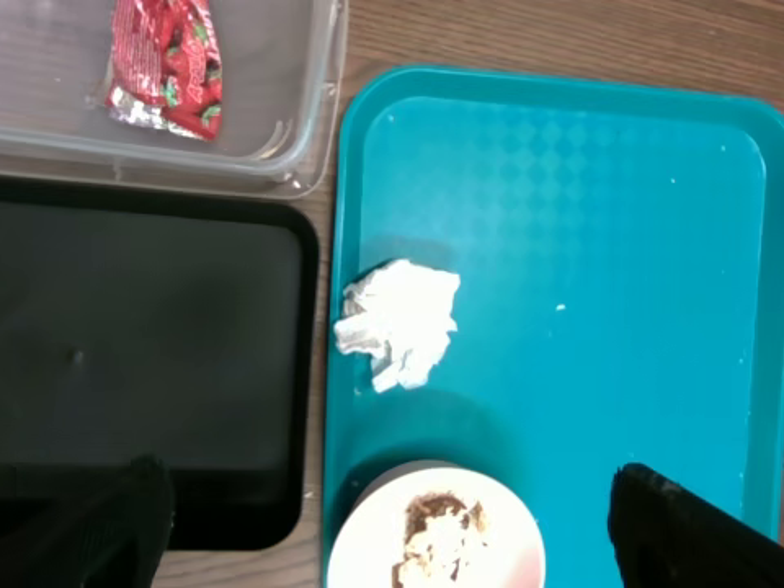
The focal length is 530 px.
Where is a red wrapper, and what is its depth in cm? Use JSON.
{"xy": [165, 62], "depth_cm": 28.5}
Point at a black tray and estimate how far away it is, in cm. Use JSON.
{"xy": [92, 311], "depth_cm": 30.4}
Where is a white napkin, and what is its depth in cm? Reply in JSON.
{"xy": [386, 293], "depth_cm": 28.5}
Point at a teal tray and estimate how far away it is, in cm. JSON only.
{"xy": [600, 196], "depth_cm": 33.9}
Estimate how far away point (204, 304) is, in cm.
31.1
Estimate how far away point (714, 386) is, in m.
0.36
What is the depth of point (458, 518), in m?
0.31
